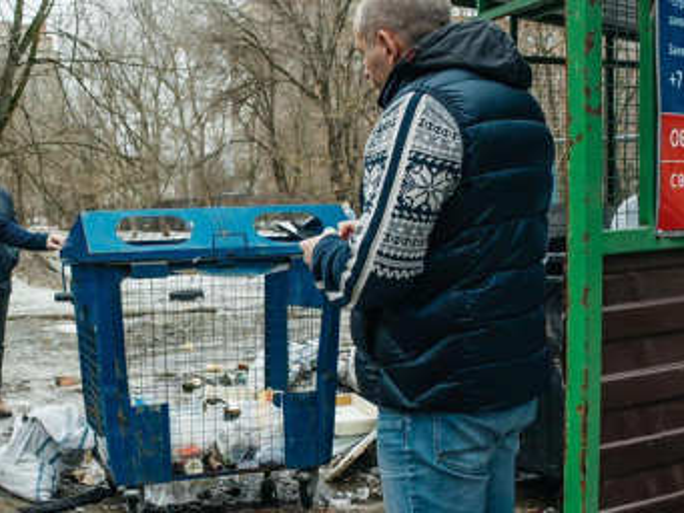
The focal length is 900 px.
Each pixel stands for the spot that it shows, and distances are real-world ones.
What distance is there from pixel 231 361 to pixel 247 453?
0.53 meters

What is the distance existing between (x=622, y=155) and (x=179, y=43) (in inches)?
795

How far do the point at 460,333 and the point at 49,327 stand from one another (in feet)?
28.4

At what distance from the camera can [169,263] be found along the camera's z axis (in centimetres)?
364

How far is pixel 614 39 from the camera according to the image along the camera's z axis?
2.99 m

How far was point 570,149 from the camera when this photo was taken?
107 inches

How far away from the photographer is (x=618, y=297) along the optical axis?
281 cm

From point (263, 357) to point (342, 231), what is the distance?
6.32 ft

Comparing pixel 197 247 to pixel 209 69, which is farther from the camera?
pixel 209 69

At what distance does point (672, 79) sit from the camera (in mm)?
2813

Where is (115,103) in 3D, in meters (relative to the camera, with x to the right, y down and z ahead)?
(-2.89, -1.97, 11.32)

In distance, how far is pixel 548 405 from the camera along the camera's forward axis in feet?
14.1

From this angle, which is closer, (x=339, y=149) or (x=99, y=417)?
(x=99, y=417)

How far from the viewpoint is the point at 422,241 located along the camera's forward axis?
6.13 feet

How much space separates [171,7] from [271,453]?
65.6ft

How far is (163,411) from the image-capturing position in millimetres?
3775

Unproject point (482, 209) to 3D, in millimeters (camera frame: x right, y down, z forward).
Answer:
(285, -97, 1920)

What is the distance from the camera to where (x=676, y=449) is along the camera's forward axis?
9.89 ft

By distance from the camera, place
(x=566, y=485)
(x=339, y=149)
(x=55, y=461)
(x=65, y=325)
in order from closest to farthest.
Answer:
(x=566, y=485) → (x=55, y=461) → (x=65, y=325) → (x=339, y=149)

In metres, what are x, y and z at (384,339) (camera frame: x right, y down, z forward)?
(0.09, 0.18, 2.00)

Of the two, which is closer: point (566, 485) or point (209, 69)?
point (566, 485)

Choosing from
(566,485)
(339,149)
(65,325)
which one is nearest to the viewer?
(566,485)

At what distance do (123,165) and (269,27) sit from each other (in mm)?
9896
